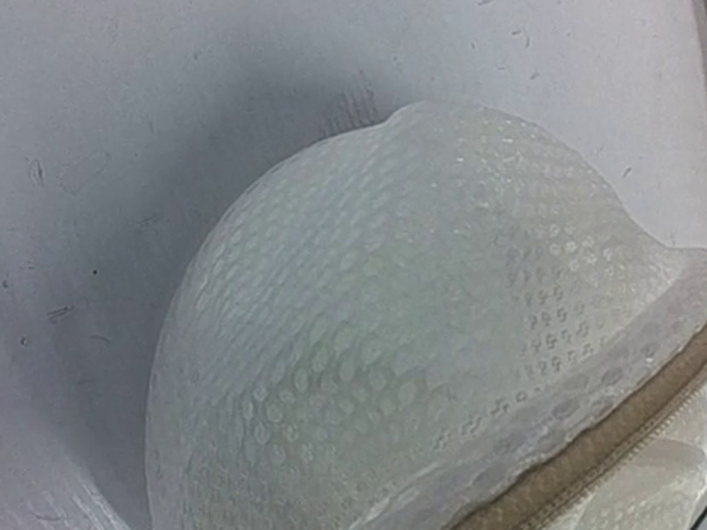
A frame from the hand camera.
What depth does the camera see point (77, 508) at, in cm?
13 cm.
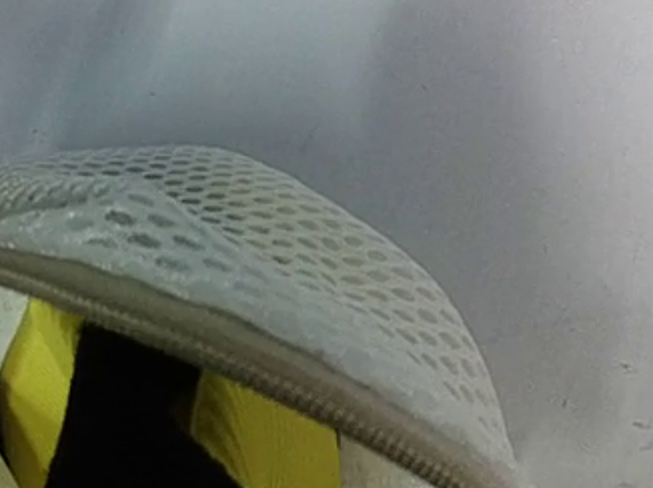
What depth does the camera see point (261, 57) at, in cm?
22 cm.
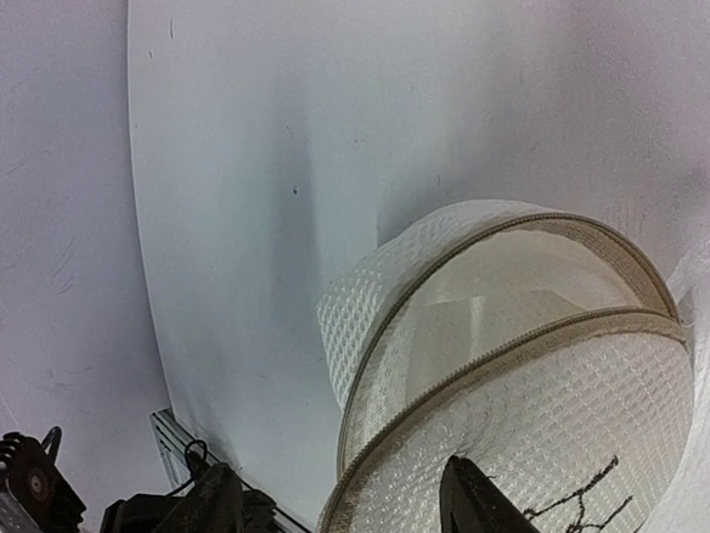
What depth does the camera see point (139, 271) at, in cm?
52 cm.
